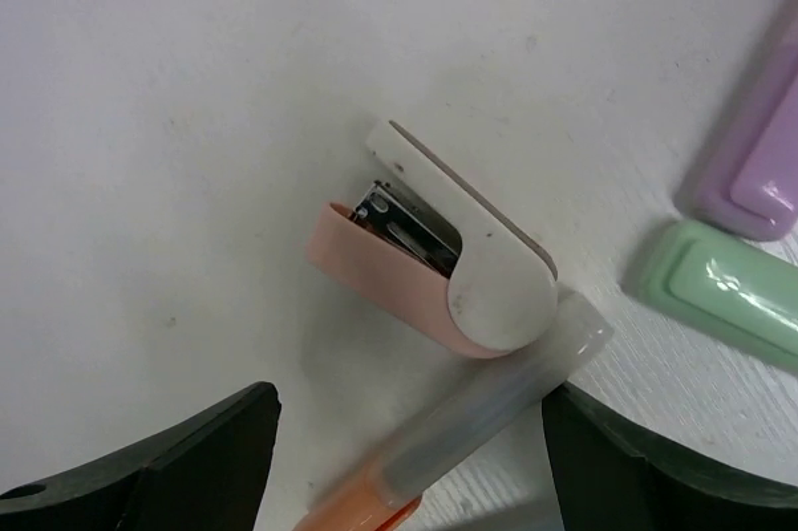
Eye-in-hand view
the orange highlighter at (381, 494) offset from gripper (L/R): Left by 8 millimeters
